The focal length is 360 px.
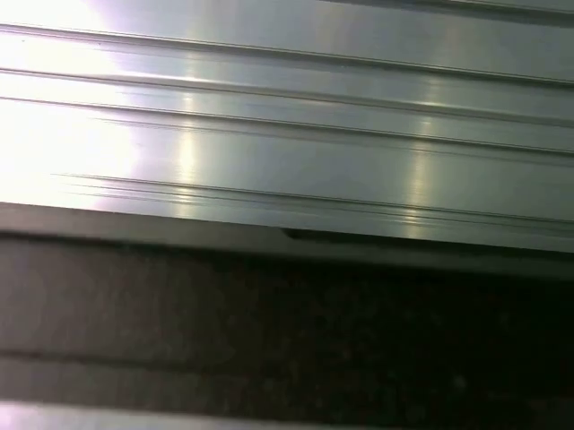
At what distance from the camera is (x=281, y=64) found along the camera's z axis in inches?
7.57

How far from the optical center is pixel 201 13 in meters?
0.19

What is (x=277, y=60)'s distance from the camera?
192 mm
